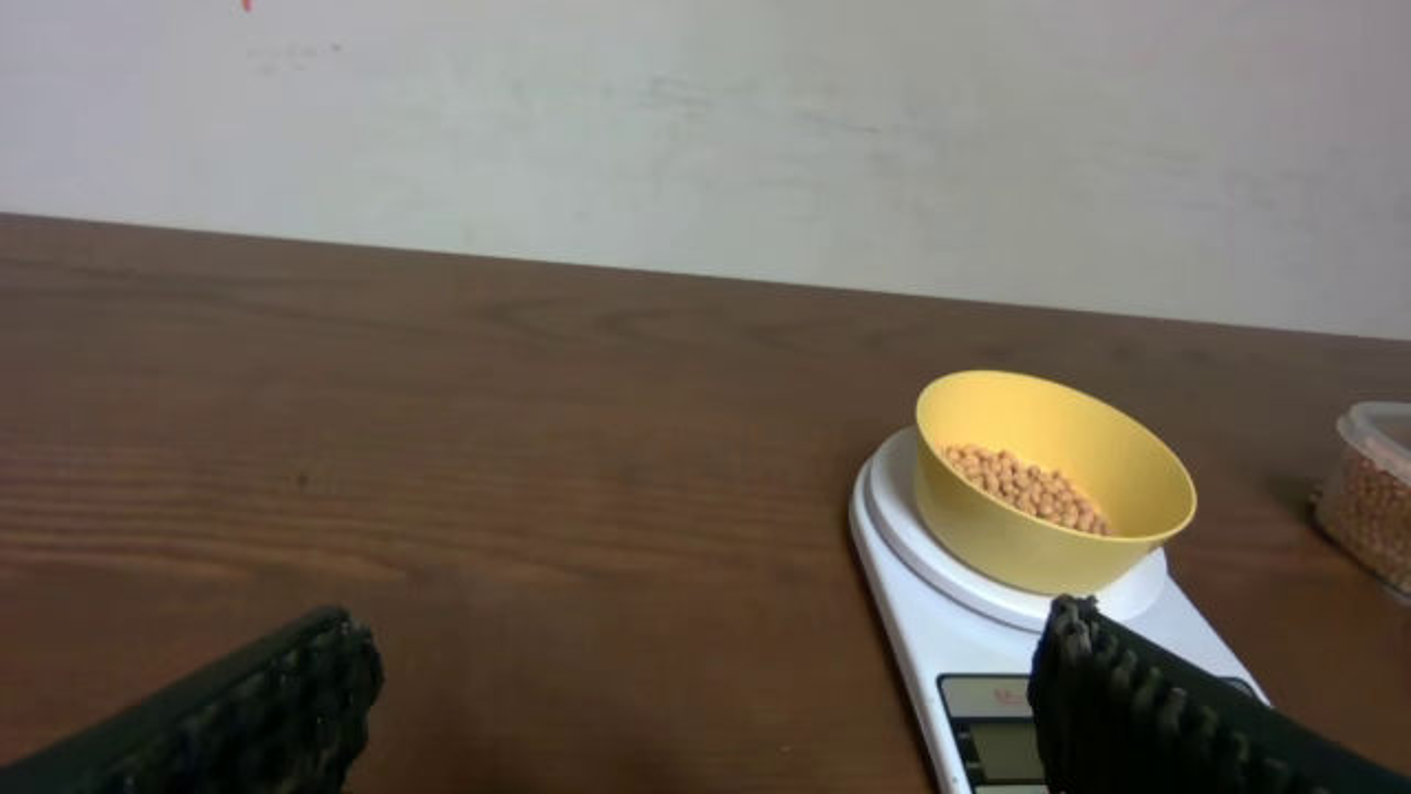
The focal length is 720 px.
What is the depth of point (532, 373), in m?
0.45
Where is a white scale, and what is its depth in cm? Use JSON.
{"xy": [962, 620], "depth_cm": 29.7}
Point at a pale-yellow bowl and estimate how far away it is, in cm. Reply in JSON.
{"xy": [1010, 411], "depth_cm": 36.5}
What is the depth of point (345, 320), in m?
0.46
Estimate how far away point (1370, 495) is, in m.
0.40
